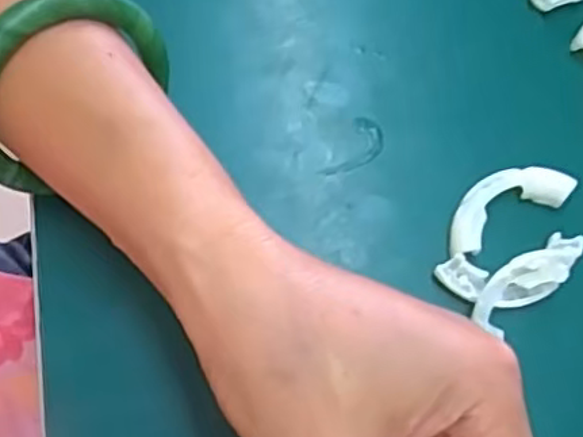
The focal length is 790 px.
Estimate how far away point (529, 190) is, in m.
0.306
